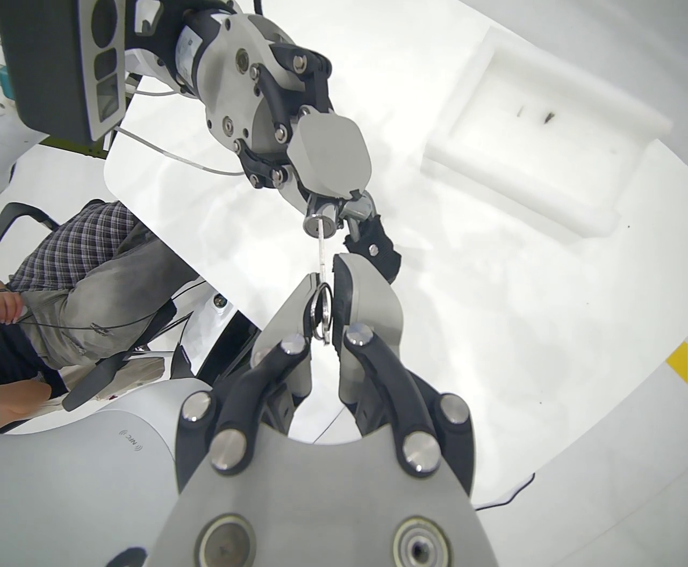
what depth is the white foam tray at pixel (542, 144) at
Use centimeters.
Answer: 32.4cm.
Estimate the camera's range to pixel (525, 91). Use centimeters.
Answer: 31.4cm.
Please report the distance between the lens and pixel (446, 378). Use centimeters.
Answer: 40.6cm.
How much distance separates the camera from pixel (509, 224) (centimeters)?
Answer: 35.9cm.
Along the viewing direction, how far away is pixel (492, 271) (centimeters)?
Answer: 37.2cm.
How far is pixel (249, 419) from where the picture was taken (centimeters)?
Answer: 6.5cm.
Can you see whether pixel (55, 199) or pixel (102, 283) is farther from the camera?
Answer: Pixel (55, 199).
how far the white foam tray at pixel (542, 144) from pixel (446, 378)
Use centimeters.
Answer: 36.6cm.
